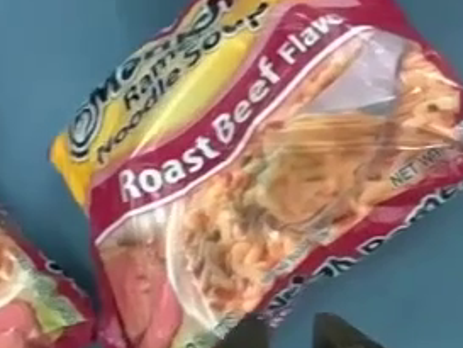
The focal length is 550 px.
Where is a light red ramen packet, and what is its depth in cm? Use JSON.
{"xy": [278, 133], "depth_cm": 15.5}
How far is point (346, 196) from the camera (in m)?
0.149
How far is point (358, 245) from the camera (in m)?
0.157
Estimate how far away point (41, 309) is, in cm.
19.5
